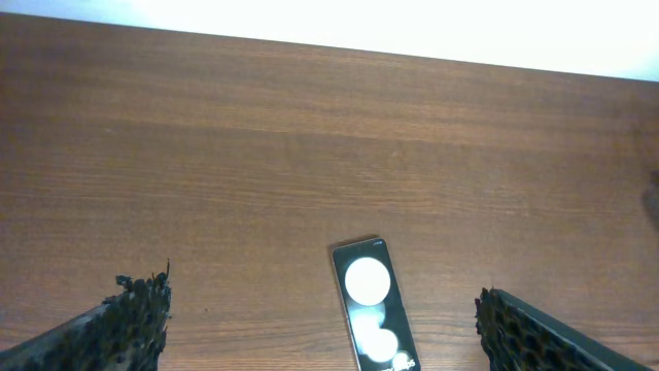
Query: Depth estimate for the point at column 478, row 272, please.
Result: Close to 17.4 in.
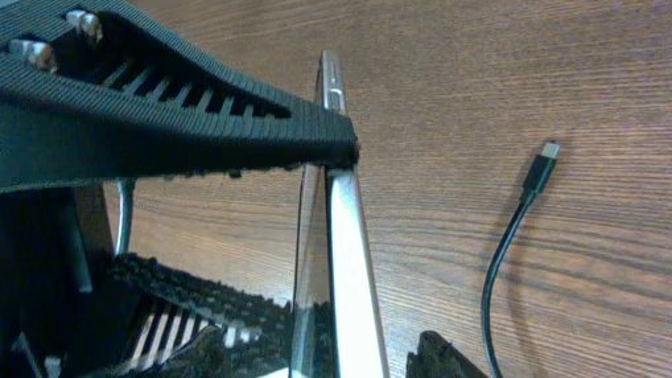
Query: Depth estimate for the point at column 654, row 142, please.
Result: Close to 7.6 in.
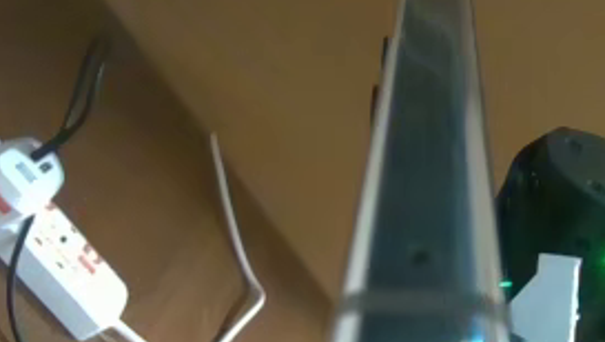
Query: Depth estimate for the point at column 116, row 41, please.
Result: Close to 35.2 in.
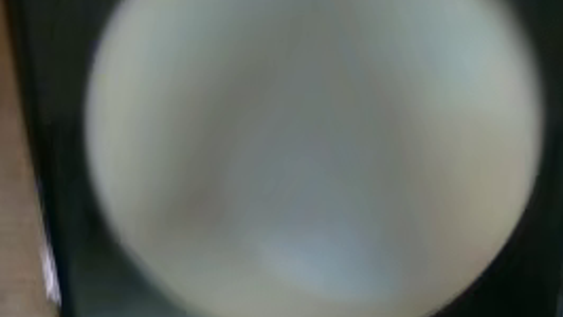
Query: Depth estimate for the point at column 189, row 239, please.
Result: Close to 3.8 in.
